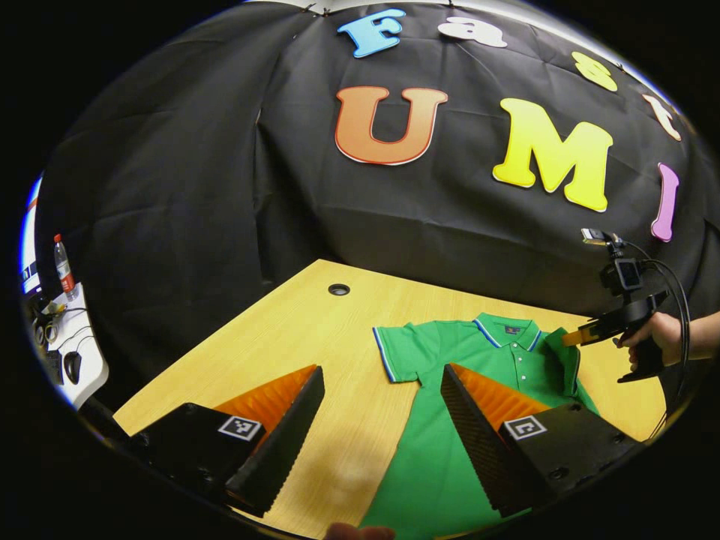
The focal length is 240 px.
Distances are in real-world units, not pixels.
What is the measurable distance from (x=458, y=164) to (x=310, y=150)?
1.334 feet

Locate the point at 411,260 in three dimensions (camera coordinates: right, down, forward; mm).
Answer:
(140, -29, 644)

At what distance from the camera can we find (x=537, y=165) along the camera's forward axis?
42.0 cm

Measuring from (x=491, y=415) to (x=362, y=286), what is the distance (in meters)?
0.53

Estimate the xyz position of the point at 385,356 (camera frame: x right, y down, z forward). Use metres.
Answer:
(0.039, 0.163, 0.372)

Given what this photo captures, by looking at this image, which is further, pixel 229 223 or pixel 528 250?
pixel 229 223

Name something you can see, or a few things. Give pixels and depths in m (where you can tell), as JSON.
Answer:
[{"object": "green polo shirt", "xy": [479, 352], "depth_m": 0.377}, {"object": "wooden table", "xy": [284, 330], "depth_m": 0.420}, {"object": "white side desk", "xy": [85, 375]}, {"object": "bottle", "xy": [63, 266]}]

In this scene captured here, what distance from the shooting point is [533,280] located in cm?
52.8

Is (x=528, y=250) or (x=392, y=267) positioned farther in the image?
(x=392, y=267)

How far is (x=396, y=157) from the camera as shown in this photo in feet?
1.83

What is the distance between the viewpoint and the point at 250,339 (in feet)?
1.26

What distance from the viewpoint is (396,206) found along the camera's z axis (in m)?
0.60

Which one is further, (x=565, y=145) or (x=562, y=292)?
(x=562, y=292)

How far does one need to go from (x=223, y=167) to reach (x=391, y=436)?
74.3 cm

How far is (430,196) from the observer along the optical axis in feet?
1.85

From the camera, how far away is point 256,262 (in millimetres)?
713

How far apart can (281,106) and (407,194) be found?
0.49 metres

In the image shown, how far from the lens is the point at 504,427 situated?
0.197 feet
